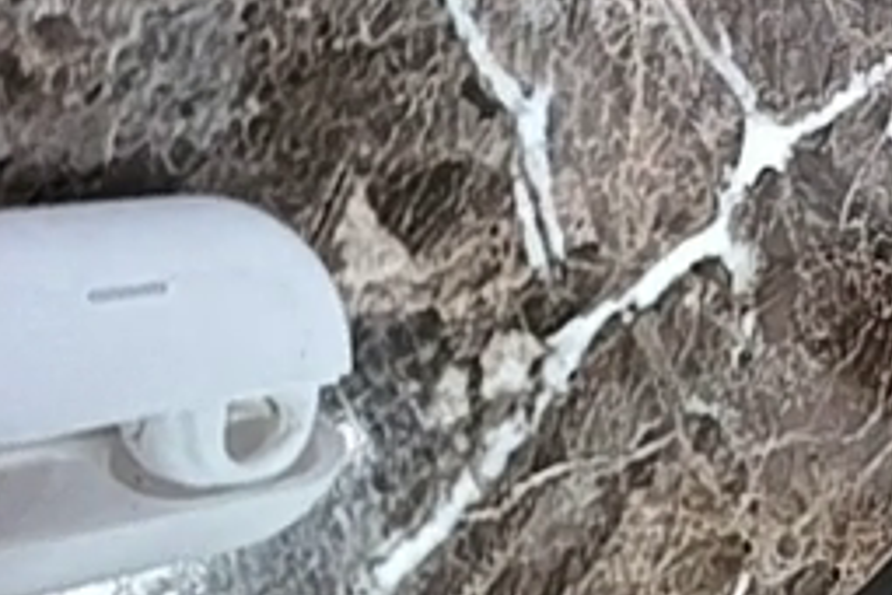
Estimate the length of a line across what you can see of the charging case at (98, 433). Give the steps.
Real span ≈ 4.3 cm
Opposite edges: (53, 207), (126, 570)
Span in the image = √((126 - 53)² + (570 - 207)²) = 370 px
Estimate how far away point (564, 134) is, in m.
0.209
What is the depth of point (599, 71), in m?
0.214
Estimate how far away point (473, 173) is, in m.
0.195
